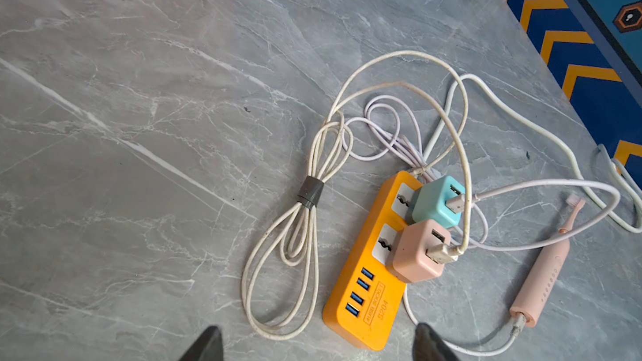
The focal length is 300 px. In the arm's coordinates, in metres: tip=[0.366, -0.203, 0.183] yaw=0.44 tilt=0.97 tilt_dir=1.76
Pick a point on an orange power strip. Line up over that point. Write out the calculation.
Orange power strip: at (366, 299)
Spot straight below the gripper: (247, 332)
Gap right in the picture: about 0.090 m
Gap up in the picture: about 0.023 m
Picture right, in the arm's axes = (cos(yaw), sin(yaw)) = (cos(0.44), sin(0.44)) = (0.905, 0.426)
Picture up, in the arm's axes = (-sin(yaw), cos(yaw)) = (-0.426, 0.905)
Move = gap right * picture right + gap up * picture up = 0.090 * (0.905, 0.426) + 0.023 * (-0.426, 0.905) = (0.072, 0.059) m
New position = tip + move = (0.366, -0.203) + (0.072, 0.059) = (0.438, -0.144) m
Distance to move = sqrt(0.072^2 + 0.059^2) = 0.093 m
Lined up to begin with (within 0.02 m)? 0.093 >= 0.02, so no
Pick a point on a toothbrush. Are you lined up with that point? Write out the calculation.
Toothbrush: at (530, 301)
Spot straight below the gripper: (247, 332)
Gap right in the picture: about 0.292 m
Gap up in the picture: about 0.026 m
Picture right, in the arm's axes = (cos(yaw), sin(yaw)) = (cos(0.44), sin(0.44)) = (0.905, 0.426)
Picture up, in the arm's axes = (-sin(yaw), cos(yaw)) = (-0.426, 0.905)
Move = gap right * picture right + gap up * picture up = 0.292 * (0.905, 0.426) + 0.026 * (-0.426, 0.905) = (0.253, 0.148) m
New position = tip + move = (0.366, -0.203) + (0.253, 0.148) = (0.619, -0.055) m
Distance to move = sqrt(0.253^2 + 0.148^2) = 0.293 m
Lined up (within 0.02 m)? 0.293 >= 0.02, so no
